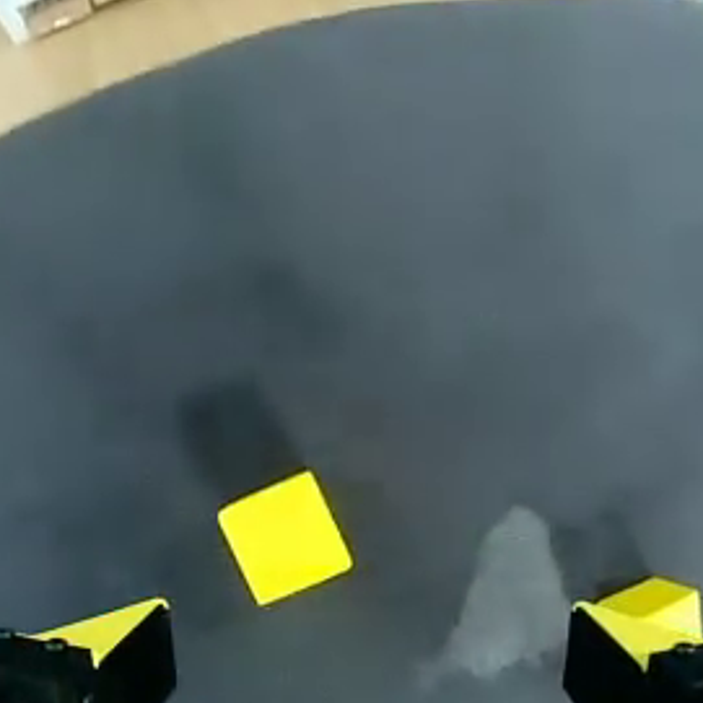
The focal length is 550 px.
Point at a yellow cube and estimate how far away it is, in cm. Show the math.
Location: (281, 535)
Edges: (262, 491), (307, 588)
Apparent size = √((307 − 262)² + (588 − 491)²) = 107 px
Actual size ≈ 3.1 cm
Distance = focal length × actual size / apparent size = 550 × 3.1 / 107 = 15.9 cm
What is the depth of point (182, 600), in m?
0.177
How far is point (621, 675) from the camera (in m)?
0.087
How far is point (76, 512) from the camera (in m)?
0.175
